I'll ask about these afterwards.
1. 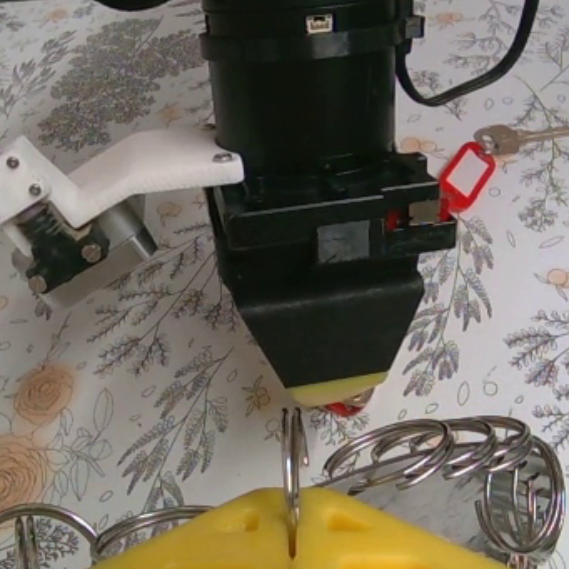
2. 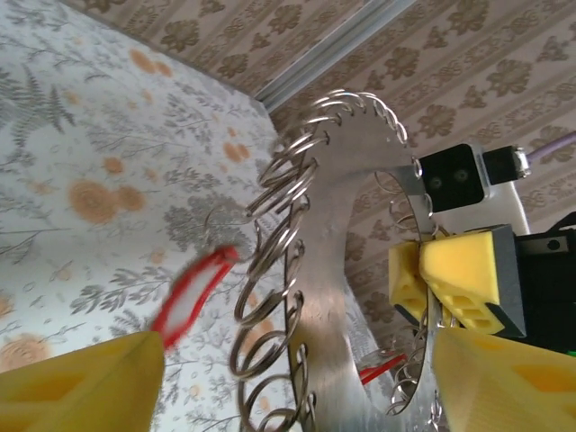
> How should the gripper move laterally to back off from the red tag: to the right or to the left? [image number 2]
Right
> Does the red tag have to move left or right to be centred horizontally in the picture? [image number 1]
Left
